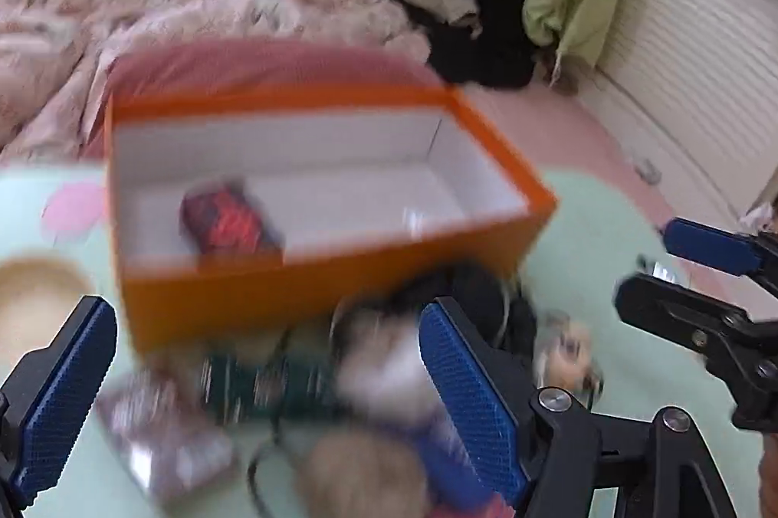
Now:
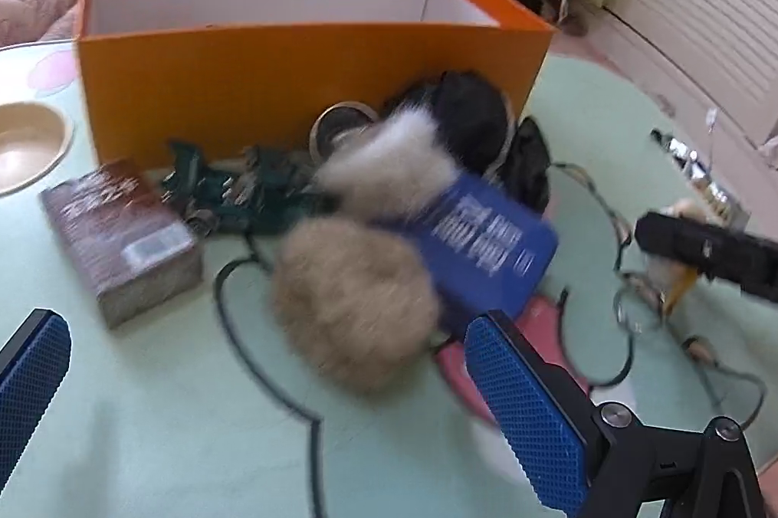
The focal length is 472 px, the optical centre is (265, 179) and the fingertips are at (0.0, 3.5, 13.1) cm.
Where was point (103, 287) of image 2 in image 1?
[159, 495]
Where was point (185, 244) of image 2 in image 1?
[227, 457]
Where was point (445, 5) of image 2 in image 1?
[452, 141]
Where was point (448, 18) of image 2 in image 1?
[452, 170]
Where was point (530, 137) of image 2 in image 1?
[521, 319]
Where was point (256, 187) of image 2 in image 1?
[283, 393]
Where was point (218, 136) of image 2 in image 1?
[244, 325]
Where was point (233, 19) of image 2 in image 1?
[251, 186]
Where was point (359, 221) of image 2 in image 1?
[370, 428]
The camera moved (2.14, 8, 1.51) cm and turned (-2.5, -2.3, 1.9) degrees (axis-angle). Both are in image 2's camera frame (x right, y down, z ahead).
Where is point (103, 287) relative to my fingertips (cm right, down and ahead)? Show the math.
Match in image 1: (159, 495)
Lens distortion: too large to triangulate
Depth ~ 13.7 cm
Right of the camera ~ -5.0 cm
Down from the camera ~ 3.3 cm
Offset = (right, down, depth) - fingertips = (-5.0, 3.3, 13.7) - (0.0, 3.5, 13.1) = (-5.0, -0.2, 0.6) cm
Between the fingers? maybe
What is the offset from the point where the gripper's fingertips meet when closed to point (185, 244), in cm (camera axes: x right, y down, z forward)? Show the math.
Match in image 1: (227, 457)
Lens distortion: too large to triangulate
Depth ~ 15.2 cm
Right of the camera = (x - centre x) * depth / focal length = (185 - 265) * 15.2 / 472 = -2.6 cm
Down from the camera = (y - centre y) * depth / focal length = (244 - 179) * 15.2 / 472 = 2.1 cm
Offset = (right, down, depth) - fingertips = (-2.6, 2.1, 15.2) - (0.0, 3.5, 13.1) = (-2.6, -1.4, 2.1) cm
Between the fingers? no
